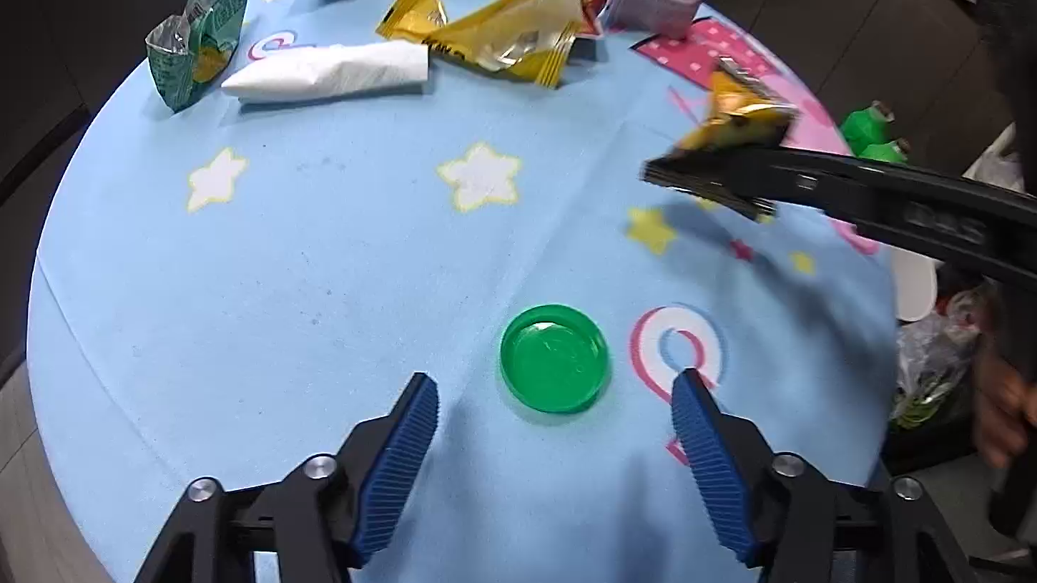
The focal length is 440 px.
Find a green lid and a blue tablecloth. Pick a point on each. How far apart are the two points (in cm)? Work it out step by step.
Green lid: at (554, 367), depth ≈ 14.8 cm
Blue tablecloth: at (298, 293), depth ≈ 14.6 cm
Difference across the image ≈ 10.0 cm
Depth difference = 14.8 - 14.6 = 0.2 cm
Total distance = √(difference across the image² + depth difference²) = √(10.0² + 0.2²) = 10.0 cm
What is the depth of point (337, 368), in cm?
13.6
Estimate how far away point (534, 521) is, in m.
0.123
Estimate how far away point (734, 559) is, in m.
0.124
